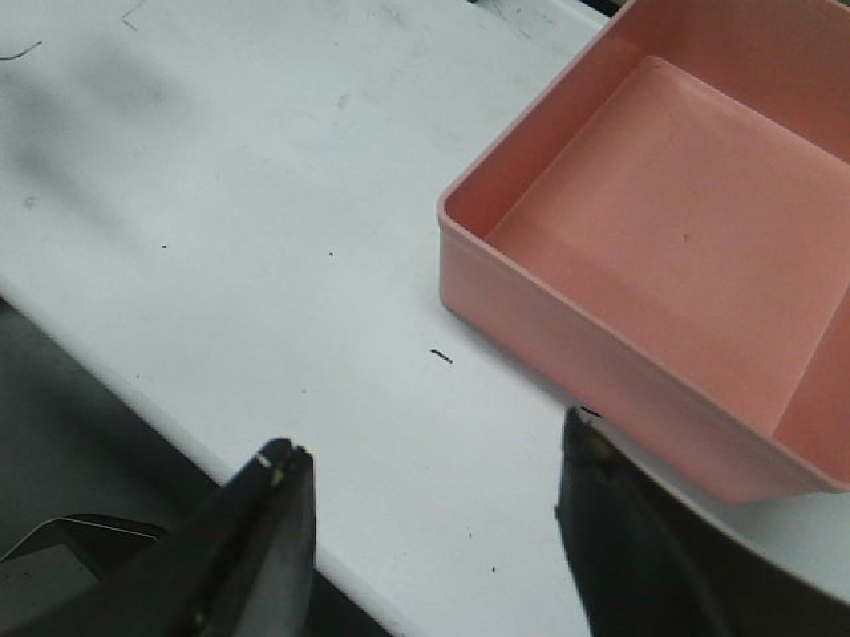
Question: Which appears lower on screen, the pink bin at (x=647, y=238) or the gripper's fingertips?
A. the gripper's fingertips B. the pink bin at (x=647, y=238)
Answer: A.

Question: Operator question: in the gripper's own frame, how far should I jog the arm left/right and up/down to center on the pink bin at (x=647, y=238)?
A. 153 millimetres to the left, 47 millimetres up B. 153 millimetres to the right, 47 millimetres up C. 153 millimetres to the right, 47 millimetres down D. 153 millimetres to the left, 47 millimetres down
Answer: C.

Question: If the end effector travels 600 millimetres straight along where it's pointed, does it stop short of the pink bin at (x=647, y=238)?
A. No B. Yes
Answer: A.

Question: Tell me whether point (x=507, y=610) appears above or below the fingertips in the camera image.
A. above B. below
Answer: B.

